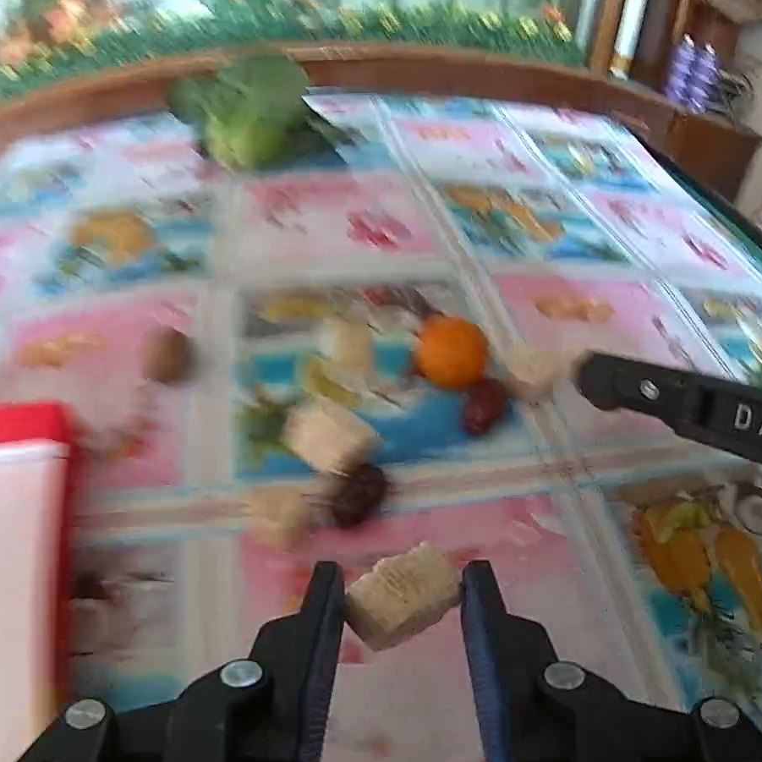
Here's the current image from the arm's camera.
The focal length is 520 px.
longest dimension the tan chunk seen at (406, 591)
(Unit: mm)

About 26 millimeters.

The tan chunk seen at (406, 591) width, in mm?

roughly 18 millimeters

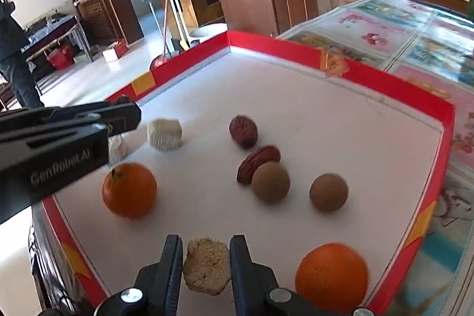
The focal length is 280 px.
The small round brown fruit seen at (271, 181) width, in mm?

roughly 22 millimeters

